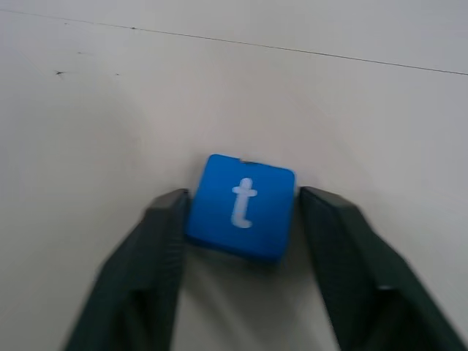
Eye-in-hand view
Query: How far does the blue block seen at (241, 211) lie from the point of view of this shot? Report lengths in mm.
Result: About 93 mm.
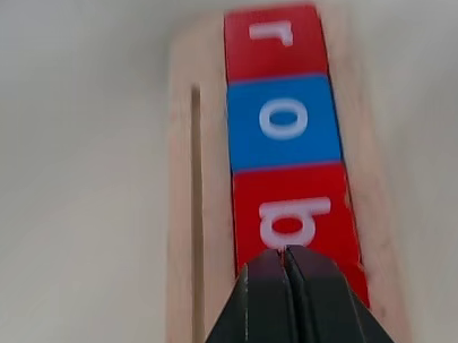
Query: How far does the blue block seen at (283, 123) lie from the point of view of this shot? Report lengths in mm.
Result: About 128 mm.
